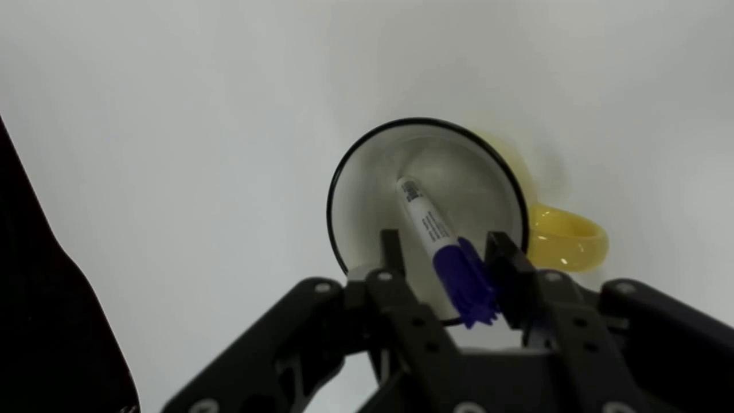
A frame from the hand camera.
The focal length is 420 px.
what is distance of the yellow cup at <473, 183> to the camera
It's roughly 247 millimeters from the lens.
what is distance of the surface at <118, 209> to the camera
It's roughly 432 millimeters from the lens.
what is distance of the blue cap at <459, 277> to the camera
It's roughly 162 millimeters from the lens.
what is distance of the surface at <290, 159> to the camera
It's roughly 323 millimeters from the lens.
what is distance of the surface at <387, 98> to the camera
It's roughly 278 millimeters from the lens.
